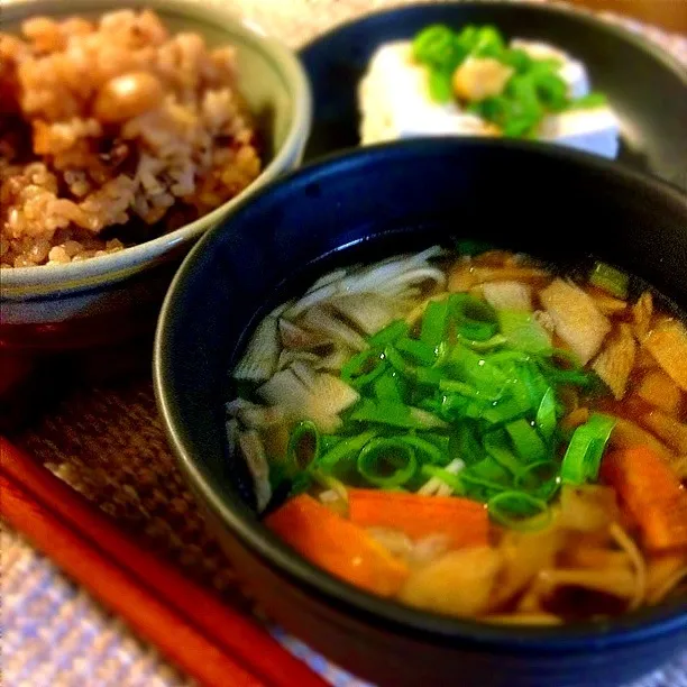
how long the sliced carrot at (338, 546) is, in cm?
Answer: approx. 2.9 centimetres
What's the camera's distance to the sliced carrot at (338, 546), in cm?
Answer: approx. 24.1 centimetres
